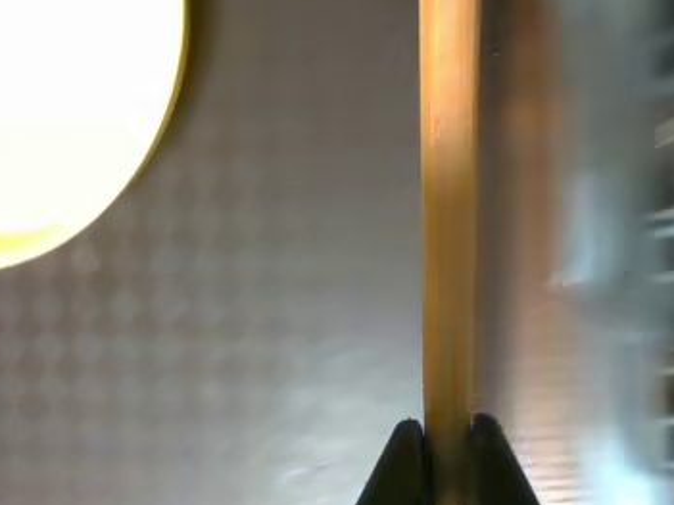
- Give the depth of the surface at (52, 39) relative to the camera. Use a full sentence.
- Along the camera's viewing axis, the surface at (52, 39) is 26.8 cm out.
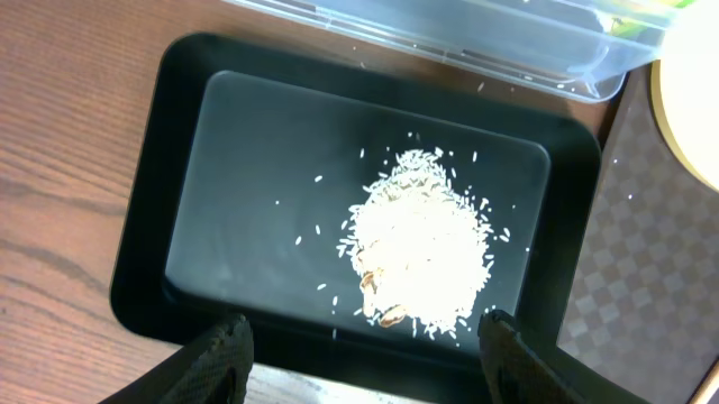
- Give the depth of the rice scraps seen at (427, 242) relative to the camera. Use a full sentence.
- Along the camera's viewing axis, the rice scraps seen at (427, 242) is 25.4 cm out.
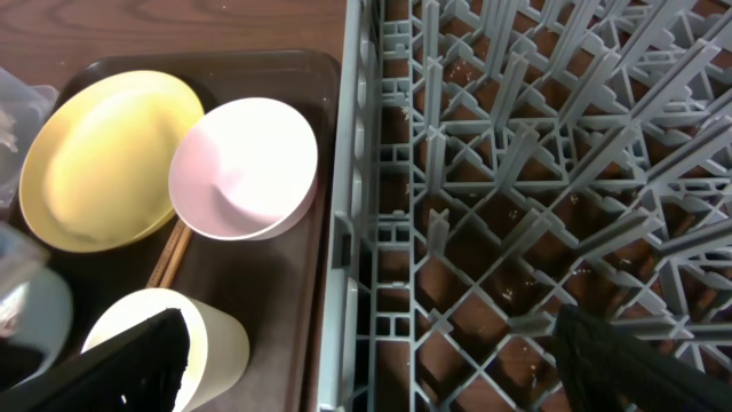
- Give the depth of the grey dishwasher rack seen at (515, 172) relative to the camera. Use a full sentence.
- Along the camera's viewing axis, the grey dishwasher rack seen at (515, 172) is 25.7 cm out.
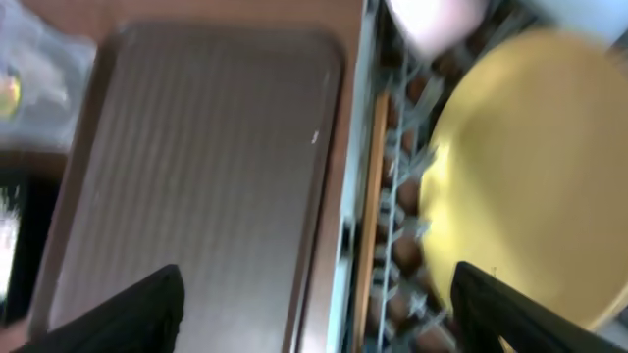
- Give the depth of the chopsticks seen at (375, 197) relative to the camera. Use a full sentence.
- Along the camera's viewing axis, the chopsticks seen at (375, 197) is 29.9 cm out.
